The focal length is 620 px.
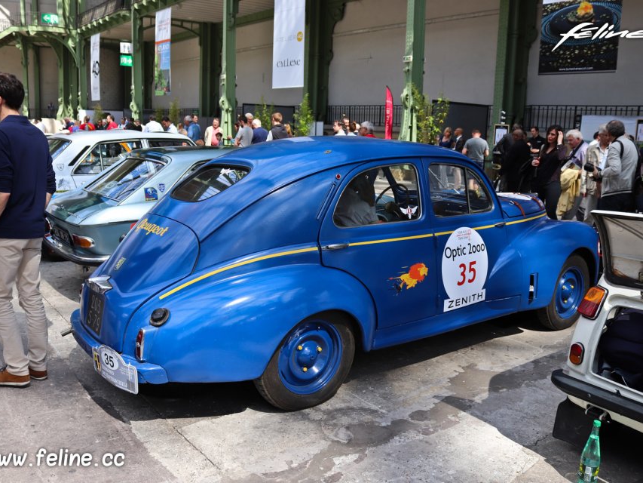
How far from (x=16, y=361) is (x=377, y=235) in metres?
2.71

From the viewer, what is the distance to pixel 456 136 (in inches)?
677

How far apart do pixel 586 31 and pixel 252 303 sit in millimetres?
15420

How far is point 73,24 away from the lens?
112ft

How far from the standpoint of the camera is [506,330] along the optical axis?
19.4 feet

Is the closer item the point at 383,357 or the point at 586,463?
the point at 586,463

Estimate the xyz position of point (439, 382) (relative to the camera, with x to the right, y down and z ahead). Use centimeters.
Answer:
(89, 106, 468)

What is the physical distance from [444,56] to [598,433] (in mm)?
18816

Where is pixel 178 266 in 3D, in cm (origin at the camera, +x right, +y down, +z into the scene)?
(-91, 15, 392)

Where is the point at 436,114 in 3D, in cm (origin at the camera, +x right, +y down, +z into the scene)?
(306, -339, 1656)

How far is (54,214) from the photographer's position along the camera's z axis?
688 centimetres

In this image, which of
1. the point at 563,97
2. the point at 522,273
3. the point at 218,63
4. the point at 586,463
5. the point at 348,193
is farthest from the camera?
the point at 218,63

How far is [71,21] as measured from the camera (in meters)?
34.2

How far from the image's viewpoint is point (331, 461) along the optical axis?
3531mm

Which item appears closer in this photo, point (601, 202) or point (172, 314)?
point (172, 314)

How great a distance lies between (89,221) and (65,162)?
9.82 feet

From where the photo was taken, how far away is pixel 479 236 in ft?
16.5

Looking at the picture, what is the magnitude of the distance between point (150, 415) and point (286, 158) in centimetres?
198

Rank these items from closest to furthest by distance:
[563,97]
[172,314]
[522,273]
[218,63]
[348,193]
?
[172,314] → [348,193] → [522,273] → [563,97] → [218,63]

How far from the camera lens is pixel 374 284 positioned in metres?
4.33

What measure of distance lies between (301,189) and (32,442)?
89.2 inches

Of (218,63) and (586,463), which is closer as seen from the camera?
(586,463)

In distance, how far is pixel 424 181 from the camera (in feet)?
15.7
